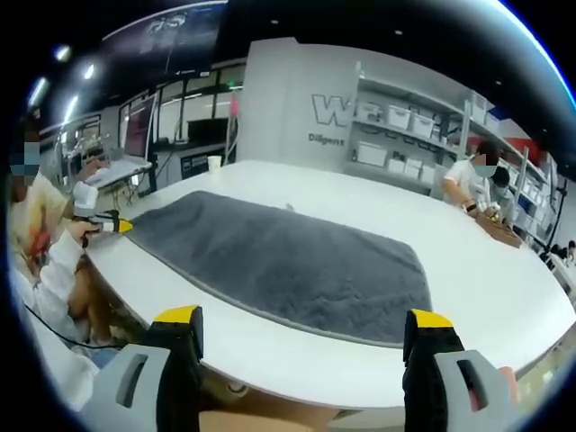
What's the range from the camera to pixel (228, 71)?
Answer: 263.4 centimetres
What's the range from the camera to pixel (335, 230)?
Answer: 47.3 centimetres
What's the range from the camera to pixel (216, 85)?
Answer: 279.9 centimetres
What's the range from the camera to pixel (251, 359)?
Answer: 17.7 centimetres
What's the range from the camera to pixel (299, 98)?
Answer: 238.7 centimetres
What's the range from the camera to pixel (139, 280)?
Answer: 23.4 centimetres
I'd like the distance from the camera to pixel (206, 314).
Answer: 22.0 centimetres
